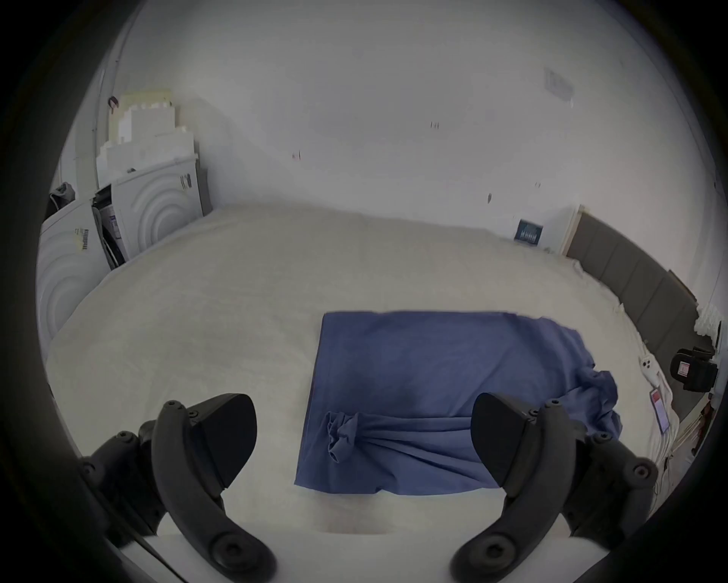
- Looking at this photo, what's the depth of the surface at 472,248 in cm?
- That's 74.5 centimetres.
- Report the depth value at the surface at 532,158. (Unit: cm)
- Depth: 73.3 centimetres.
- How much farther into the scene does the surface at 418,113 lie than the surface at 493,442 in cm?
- Roughly 66.8 centimetres.
